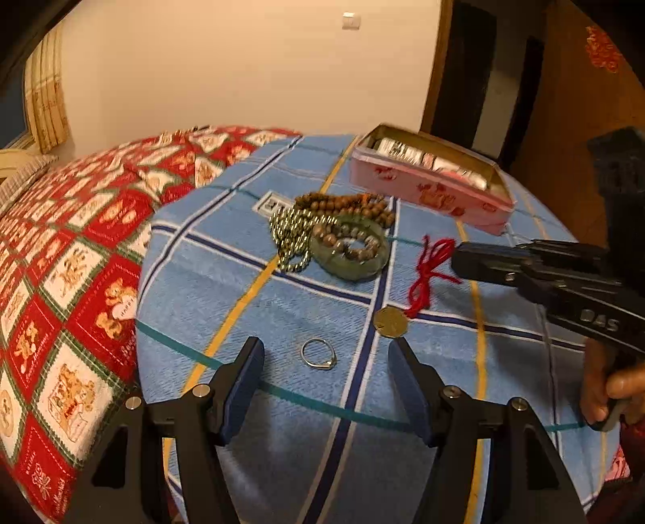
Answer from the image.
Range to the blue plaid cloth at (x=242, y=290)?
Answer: 151 millimetres.
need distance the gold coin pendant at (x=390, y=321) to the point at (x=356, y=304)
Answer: 25 millimetres.
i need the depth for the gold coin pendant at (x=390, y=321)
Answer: 151 millimetres.
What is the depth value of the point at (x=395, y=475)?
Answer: 85 millimetres.
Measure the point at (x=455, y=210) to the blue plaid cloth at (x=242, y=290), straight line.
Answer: 231 millimetres.
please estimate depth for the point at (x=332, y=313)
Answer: 152 millimetres.
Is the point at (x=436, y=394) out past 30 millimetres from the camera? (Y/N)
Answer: Y.
